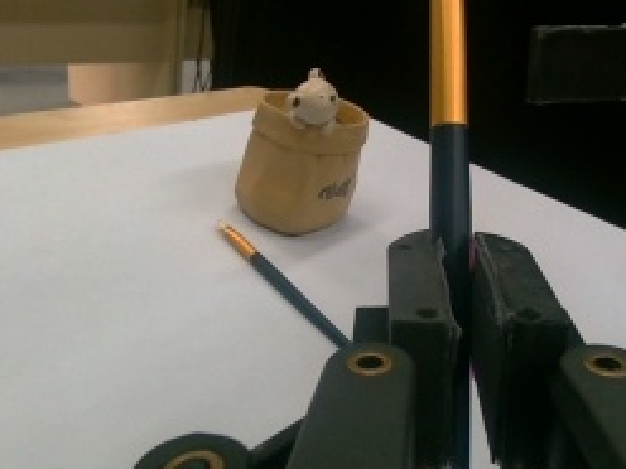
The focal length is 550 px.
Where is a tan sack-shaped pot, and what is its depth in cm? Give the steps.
Position in the image: (296, 180)
Edge pixels: (247, 150), (355, 177)
Apparent size = √((355 - 247)² + (177 - 150)²) = 111 px
Actual size ≈ 7.2 cm
Depth = focal length · actual size / apparent size = 550 · 7.2 / 111 = 35.7 cm
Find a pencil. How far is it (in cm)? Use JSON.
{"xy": [266, 268], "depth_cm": 31.8}
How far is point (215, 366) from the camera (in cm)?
25.3
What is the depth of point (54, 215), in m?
0.318
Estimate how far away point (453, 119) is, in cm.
10.7
